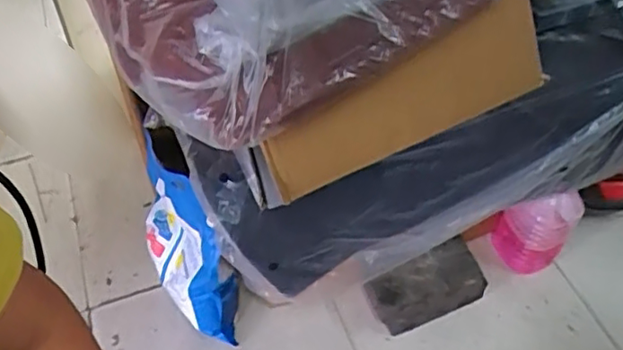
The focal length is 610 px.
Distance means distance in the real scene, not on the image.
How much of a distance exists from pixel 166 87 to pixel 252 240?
0.411 m

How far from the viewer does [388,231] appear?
1238 millimetres

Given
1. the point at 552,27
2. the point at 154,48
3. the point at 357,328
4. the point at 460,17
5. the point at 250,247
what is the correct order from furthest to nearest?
1. the point at 357,328
2. the point at 552,27
3. the point at 250,247
4. the point at 460,17
5. the point at 154,48

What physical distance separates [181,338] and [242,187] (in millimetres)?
669

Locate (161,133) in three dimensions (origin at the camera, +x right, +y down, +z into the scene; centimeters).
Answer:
(-35.1, -9.7, 142.2)

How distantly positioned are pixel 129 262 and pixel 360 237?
94.9 cm

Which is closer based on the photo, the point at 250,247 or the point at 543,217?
the point at 250,247

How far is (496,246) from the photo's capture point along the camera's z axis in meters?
1.758

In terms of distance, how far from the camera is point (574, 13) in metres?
1.251

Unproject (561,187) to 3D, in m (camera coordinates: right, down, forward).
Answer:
(0.585, 0.028, 1.442)

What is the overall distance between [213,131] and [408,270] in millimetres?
853

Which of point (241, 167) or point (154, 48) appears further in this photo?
point (241, 167)

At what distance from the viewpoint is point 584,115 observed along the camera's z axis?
121.0 centimetres

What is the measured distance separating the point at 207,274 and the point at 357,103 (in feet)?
2.215

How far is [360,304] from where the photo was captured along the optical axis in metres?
1.560

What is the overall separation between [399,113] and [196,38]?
295 mm

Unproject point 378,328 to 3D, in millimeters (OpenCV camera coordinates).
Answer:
(169, 390, 1550)

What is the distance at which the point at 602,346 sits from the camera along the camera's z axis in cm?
159.5

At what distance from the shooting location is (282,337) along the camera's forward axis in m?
1.570

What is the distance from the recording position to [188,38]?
0.802 meters

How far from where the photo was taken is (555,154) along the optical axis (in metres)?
1.213

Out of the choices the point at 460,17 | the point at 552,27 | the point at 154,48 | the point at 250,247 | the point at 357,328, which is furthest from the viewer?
the point at 357,328
